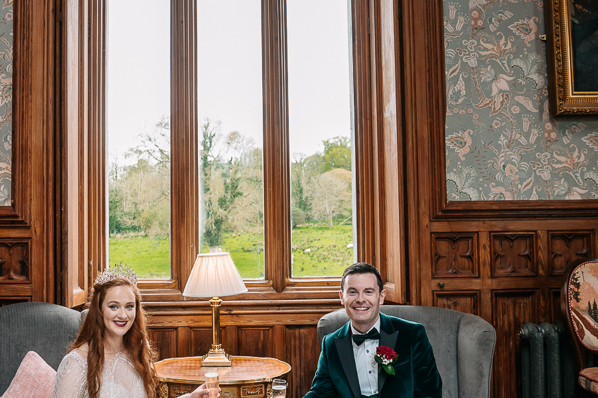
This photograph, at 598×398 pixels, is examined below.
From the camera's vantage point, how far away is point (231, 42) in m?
4.32

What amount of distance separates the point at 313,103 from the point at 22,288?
209 centimetres

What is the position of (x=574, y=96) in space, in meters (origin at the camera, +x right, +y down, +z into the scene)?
(1.51, -0.57, 3.92)

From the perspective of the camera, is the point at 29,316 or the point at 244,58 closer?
the point at 29,316

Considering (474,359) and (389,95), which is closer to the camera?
(474,359)

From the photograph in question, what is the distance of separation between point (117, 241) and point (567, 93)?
2784 mm

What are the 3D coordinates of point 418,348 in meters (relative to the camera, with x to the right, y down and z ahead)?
(0.51, 0.65, 3.02)

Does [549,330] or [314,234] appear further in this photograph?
[314,234]

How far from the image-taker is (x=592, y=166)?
3.98 metres

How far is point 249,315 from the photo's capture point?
13.3 feet

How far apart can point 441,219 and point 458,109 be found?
623mm

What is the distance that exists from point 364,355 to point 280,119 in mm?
1769

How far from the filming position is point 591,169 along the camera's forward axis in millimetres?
3979

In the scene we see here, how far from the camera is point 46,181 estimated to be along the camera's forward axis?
3625 mm

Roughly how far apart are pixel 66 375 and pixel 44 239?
1.25m

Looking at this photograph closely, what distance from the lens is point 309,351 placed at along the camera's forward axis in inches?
161

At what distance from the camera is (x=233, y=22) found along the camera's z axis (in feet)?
14.2

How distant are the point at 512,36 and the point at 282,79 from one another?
1.36 m

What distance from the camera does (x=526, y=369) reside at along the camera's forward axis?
3.65 meters

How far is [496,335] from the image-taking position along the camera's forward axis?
3.55m

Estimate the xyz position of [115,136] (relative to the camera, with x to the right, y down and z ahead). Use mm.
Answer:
(-1174, -401, 4235)
